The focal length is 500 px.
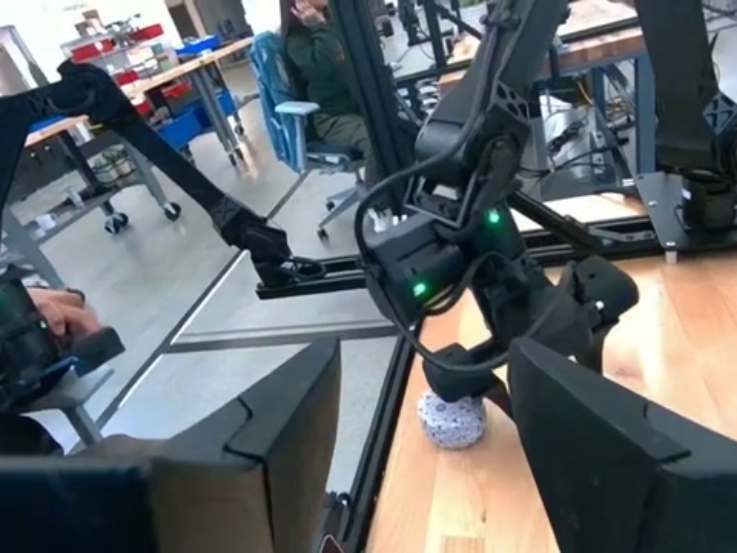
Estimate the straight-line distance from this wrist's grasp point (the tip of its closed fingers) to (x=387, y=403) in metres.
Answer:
0.440

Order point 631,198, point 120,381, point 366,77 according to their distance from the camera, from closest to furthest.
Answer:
point 366,77
point 631,198
point 120,381

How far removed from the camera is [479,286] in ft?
1.300

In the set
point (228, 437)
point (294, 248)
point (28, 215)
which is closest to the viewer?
point (228, 437)

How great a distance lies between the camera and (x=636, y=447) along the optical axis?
6.1 centimetres

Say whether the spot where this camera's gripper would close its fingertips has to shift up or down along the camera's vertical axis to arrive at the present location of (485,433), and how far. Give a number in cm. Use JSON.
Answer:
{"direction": "down", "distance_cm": 12.9}

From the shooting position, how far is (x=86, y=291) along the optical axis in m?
3.306

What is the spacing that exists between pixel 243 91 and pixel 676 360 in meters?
5.777

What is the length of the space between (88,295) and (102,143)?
3.973 ft

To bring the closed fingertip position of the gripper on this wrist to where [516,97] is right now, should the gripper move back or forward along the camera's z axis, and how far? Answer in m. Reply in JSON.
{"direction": "forward", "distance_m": 0.238}

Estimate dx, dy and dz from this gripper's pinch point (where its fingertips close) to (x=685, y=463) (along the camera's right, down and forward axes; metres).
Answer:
(0.023, 0.004, -0.053)

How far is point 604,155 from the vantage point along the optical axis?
2.196 m

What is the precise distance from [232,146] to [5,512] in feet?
16.717

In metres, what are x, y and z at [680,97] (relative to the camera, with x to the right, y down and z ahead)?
(0.320, -0.183, 0.496)

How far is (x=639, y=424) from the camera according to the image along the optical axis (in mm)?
66

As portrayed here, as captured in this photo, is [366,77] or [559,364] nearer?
[559,364]

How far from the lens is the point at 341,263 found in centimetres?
78.9

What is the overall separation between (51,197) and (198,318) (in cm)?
192.5

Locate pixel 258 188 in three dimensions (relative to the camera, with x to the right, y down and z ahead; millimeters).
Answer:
(-886, -716, 4074)

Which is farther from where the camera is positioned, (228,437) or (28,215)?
(28,215)

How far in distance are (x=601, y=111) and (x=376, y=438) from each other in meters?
2.668

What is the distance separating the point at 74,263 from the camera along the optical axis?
12.571ft

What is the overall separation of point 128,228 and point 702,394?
4.448m

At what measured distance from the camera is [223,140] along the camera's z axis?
15.732ft

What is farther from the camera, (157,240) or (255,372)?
(157,240)

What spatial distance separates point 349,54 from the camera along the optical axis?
564mm

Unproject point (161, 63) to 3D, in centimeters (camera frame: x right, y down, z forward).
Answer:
(-189.7, -195.7, 461.4)
